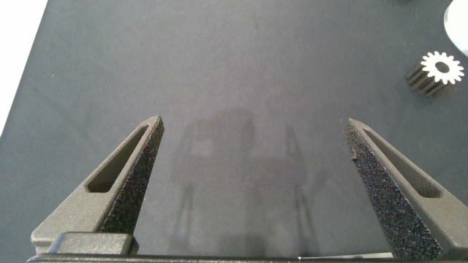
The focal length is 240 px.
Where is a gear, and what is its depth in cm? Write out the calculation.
Position in the image: (436, 74)
Opposite edges: (426, 55), (443, 89)
Apparent span = sqrt((443 - 426)^2 + (89 - 55)^2) = 38 px
Real span: about 4.1 cm
Distance from the camera = focal length * real span / apparent span = 240 * 4.1 / 38 = 25.9 cm
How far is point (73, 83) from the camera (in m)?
0.274
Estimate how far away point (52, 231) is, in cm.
6.4
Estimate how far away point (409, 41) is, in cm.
29.2
